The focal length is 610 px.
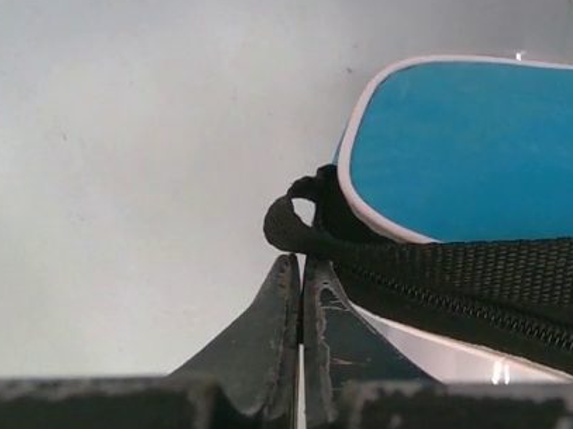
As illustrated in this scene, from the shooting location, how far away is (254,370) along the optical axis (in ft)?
0.267

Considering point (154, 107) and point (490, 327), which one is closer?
point (490, 327)

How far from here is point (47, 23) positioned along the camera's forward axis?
30.8cm

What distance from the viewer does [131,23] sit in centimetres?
29.7

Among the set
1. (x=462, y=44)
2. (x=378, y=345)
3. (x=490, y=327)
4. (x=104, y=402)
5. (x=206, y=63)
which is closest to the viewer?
(x=104, y=402)

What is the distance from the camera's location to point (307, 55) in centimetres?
27.9

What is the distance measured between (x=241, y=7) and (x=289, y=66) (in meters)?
0.036

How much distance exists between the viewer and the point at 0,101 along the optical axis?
1.056ft

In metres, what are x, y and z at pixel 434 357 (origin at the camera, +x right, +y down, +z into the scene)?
(0.065, 0.063, 0.264)

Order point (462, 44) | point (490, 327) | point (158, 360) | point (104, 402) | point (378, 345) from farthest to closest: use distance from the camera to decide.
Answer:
point (158, 360), point (462, 44), point (490, 327), point (378, 345), point (104, 402)

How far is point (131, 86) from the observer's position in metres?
0.302

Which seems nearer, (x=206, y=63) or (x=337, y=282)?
(x=337, y=282)

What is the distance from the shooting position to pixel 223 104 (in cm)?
29.2

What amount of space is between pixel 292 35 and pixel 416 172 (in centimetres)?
16.1

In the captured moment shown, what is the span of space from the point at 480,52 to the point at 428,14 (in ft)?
0.093

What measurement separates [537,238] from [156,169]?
0.216 metres

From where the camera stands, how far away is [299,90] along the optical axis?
0.926ft

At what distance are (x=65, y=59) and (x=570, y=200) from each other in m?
0.261

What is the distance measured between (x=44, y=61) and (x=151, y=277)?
0.407ft

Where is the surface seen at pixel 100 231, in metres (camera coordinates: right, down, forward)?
(-0.096, 0.008, 0.319)

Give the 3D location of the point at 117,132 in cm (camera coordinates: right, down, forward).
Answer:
(-8.5, -4.2, 30.8)

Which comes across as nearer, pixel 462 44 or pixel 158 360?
pixel 462 44

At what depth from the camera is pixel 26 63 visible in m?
0.315
